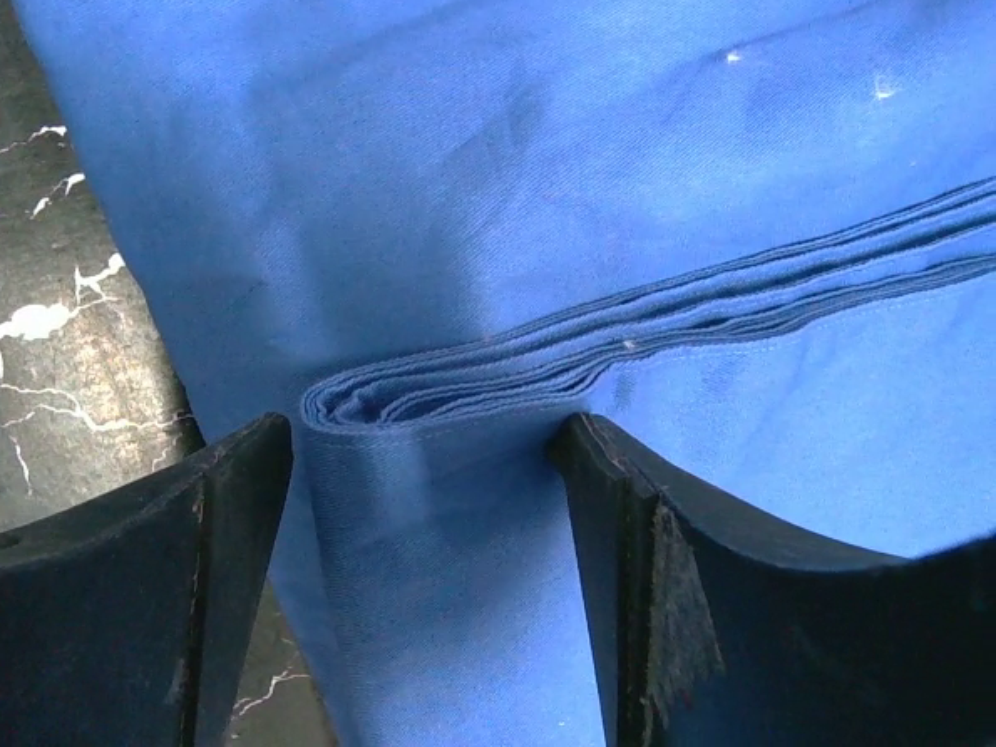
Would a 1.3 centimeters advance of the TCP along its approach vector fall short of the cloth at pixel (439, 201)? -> yes
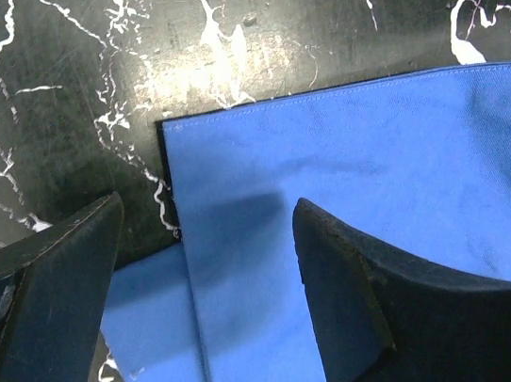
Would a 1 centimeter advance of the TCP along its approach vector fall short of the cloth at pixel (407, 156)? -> yes
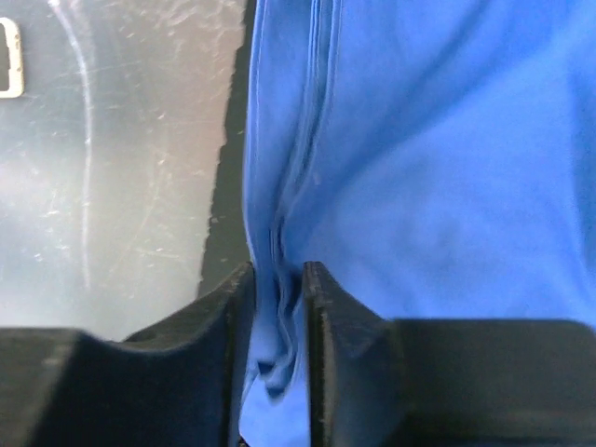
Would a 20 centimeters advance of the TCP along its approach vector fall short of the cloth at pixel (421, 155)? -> no
